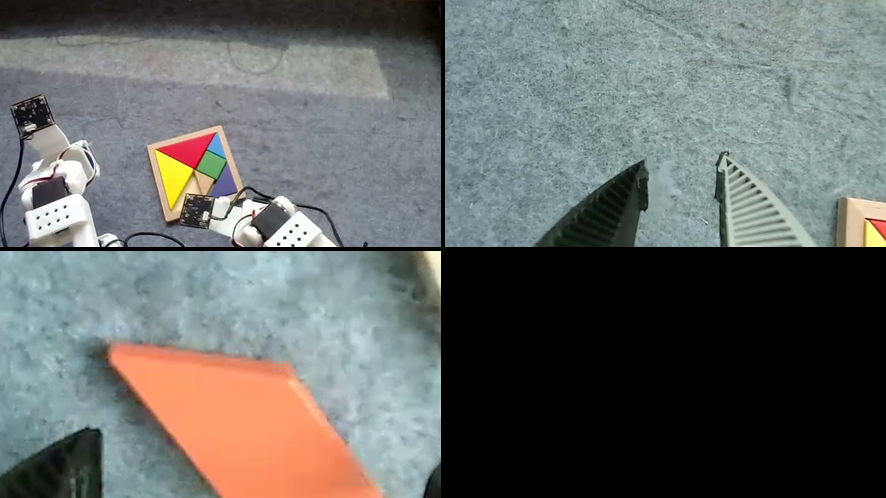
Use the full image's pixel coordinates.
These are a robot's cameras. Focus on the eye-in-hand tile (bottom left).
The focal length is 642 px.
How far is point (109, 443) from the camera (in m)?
0.128
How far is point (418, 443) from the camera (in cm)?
12.9
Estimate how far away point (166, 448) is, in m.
0.129
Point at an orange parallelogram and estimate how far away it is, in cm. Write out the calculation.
Location: (256, 441)
Endpoints: (214, 489), (316, 405)
Size in pixels = √((316 − 214)² + (489 − 405)²) = 132 px
Physical size ≈ 2.5 cm
Distance = focal length × physical size / size in pixels = 642 × 2.5 / 132 = 12.2 cm
